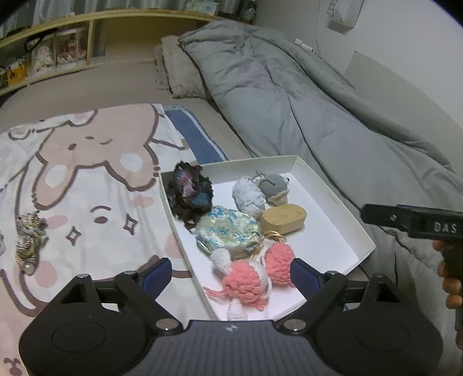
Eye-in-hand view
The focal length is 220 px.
width (the dark yarn scrunchie): 7 centimetres.
the dark yarn scrunchie depth value: 32 centimetres.
depth reading for the grey crochet toy: 38 centimetres.
